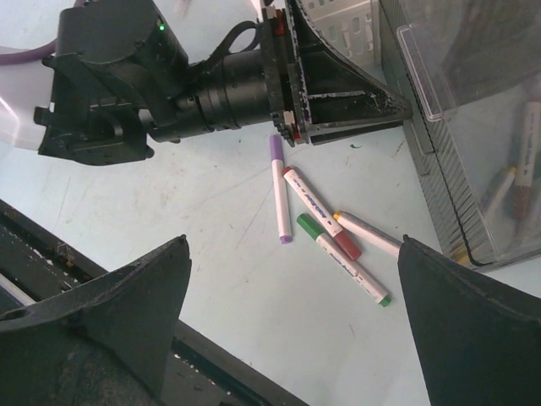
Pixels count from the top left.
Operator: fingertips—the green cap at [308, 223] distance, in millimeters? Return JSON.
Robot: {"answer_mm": 226}
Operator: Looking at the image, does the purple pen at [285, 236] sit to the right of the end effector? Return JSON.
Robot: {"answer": false}
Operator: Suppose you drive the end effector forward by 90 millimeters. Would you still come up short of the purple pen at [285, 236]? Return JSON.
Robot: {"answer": true}
